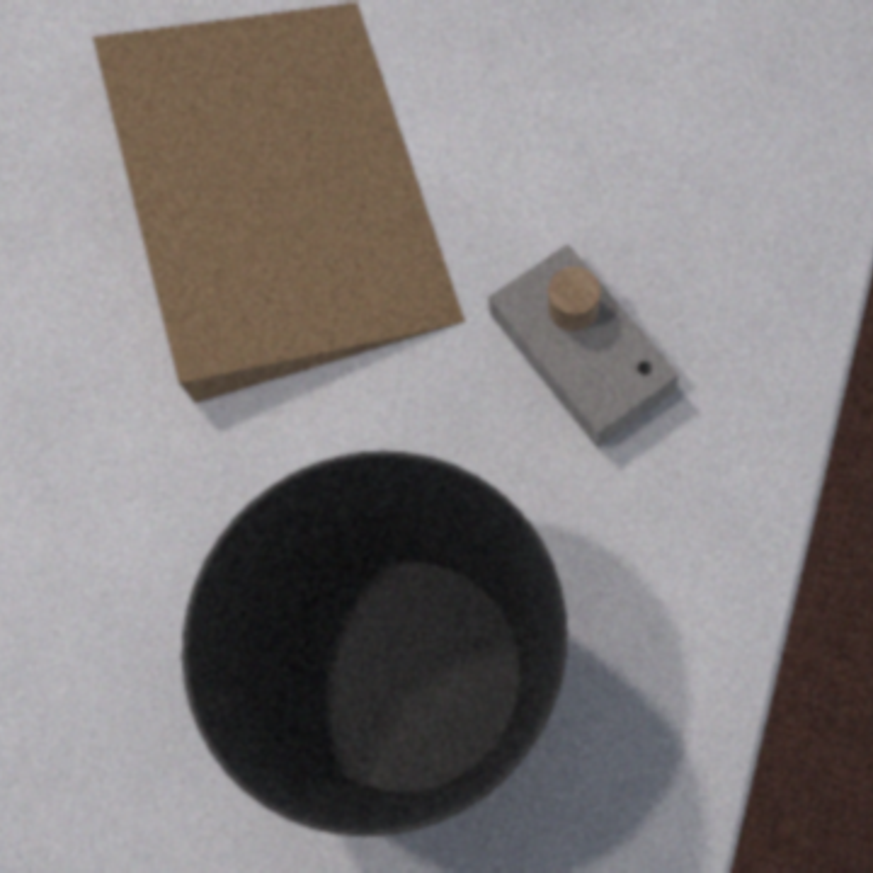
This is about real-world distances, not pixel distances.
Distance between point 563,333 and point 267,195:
12.3 cm
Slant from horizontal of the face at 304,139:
11°
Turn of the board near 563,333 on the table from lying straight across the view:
55°
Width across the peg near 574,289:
1.8 cm
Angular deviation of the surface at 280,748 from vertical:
13°
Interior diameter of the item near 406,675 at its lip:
10.1 cm
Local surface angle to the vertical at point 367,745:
90°
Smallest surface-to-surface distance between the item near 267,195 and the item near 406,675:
7.3 cm
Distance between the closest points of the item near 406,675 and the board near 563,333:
5.8 cm
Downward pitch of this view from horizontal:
70°
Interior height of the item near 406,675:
7.5 cm
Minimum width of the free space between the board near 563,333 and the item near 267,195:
0.9 cm
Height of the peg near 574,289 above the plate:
1.5 cm
